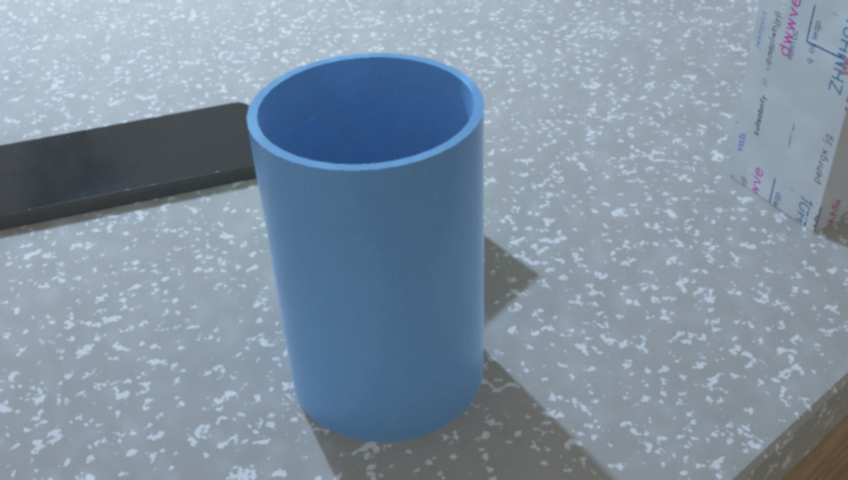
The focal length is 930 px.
[request] What depth would a depth sensor at the camera report for the mug seen at (376, 238)? Reply in plain English.
[reply] It's roughly 0.267 m from the lens.
[request] How far into the scene is point (313, 321), counting from the camera? Reply in plain English.
[reply] Roughly 0.294 m.
[request] Please tell me the depth of point (421, 108) as seen from the camera. Reply in plain English.
[reply] Point (421, 108) sits about 0.314 m away.
[request] Now determine: point (770, 271) or point (425, 79), which is farther from the camera? Reply in plain English.
[reply] I think point (770, 271).
[request] Work out how far point (257, 117) is from the camera's viewpoint. Reply in plain English.
[reply] The camera is 0.280 m from point (257, 117).
[request] How far off is point (770, 271) from the mug seen at (376, 238)? Reply in plain English.
[reply] They're about 0.198 m apart.
